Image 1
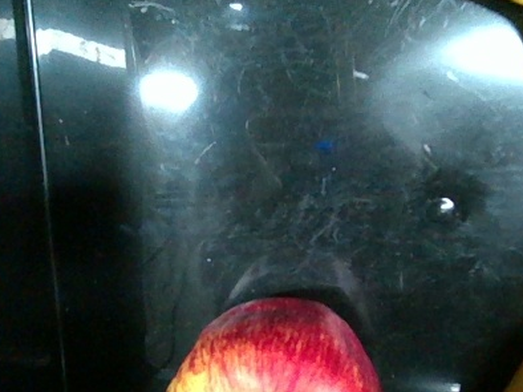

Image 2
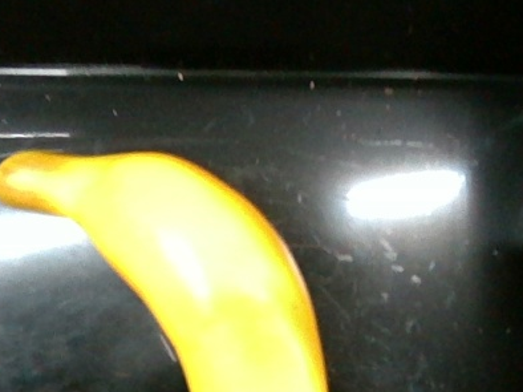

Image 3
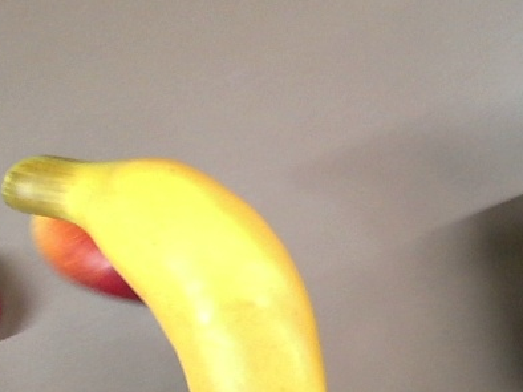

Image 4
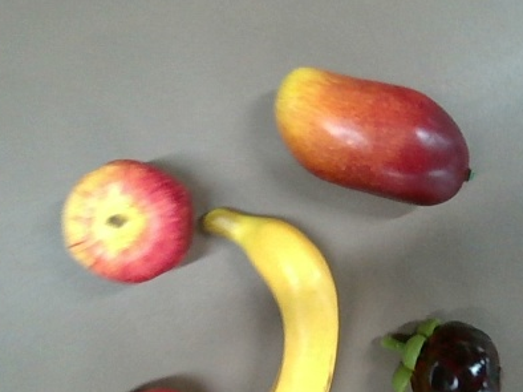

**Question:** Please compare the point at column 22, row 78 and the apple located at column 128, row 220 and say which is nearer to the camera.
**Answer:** the apple located at column 128, row 220

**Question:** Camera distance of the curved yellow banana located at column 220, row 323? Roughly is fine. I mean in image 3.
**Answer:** 5 inches

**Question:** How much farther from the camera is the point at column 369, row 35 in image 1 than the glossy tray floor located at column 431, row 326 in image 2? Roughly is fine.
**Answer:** 1 inch

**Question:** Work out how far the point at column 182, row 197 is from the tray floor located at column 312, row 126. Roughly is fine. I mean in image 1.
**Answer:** 2 inches

